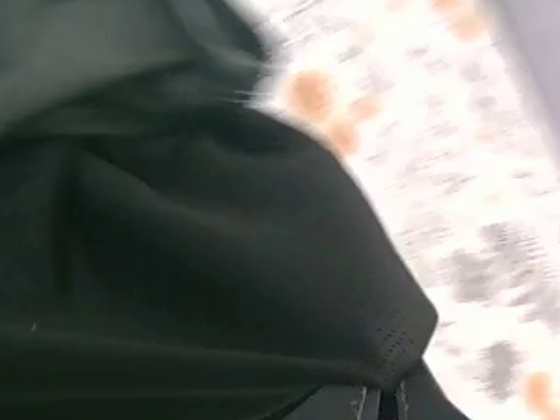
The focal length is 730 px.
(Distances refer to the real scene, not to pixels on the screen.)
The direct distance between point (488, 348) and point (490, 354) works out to 0.5 cm.
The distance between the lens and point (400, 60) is 62.1 cm.
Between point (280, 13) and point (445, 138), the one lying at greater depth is point (445, 138).
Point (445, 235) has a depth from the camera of 62.2 cm.
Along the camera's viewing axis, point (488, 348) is 63.5 cm out.
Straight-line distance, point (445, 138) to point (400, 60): 7.9 cm.
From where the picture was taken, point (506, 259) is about 66.6 cm away.
